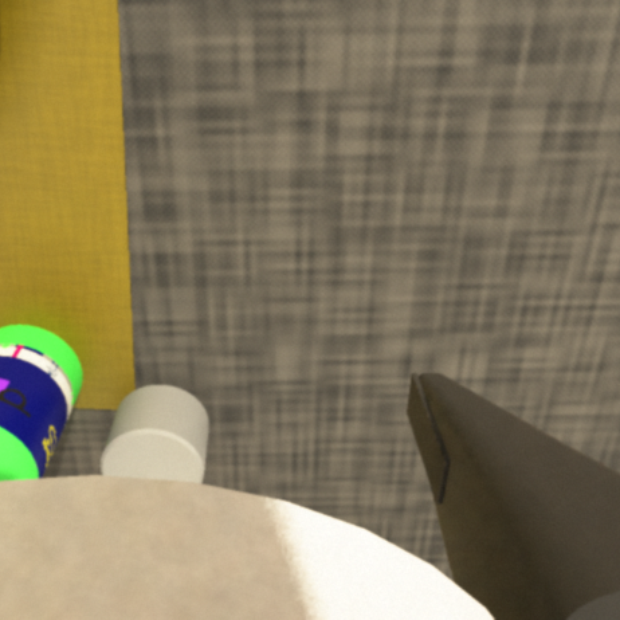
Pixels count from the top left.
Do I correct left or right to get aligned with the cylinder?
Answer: left
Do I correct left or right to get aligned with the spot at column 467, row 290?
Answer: right
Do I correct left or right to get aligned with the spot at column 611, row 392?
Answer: right
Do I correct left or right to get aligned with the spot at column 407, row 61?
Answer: right
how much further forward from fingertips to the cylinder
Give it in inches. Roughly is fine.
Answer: approx. 4 in
